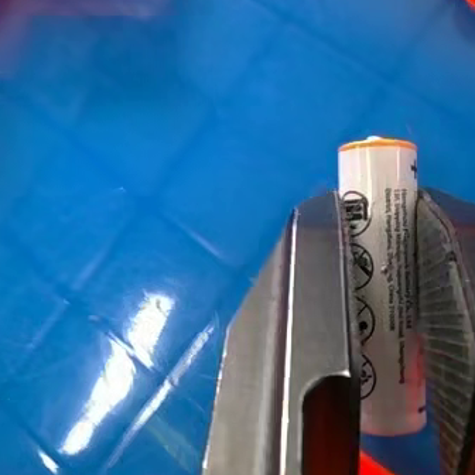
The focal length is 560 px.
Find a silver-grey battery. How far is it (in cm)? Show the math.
Position in the image: (380, 257)
Edge pixels: (376, 136), (387, 434)
Size in the image = sqrt((387 - 376)**2 + (434 - 136)**2) = 298 px
Real size ~ 5.0 cm
Depth = focal length * real size / size in the image = 560 * 5.0 / 298 = 9.4 cm
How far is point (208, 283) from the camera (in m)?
0.120
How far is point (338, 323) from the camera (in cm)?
6.4
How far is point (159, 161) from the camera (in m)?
0.130
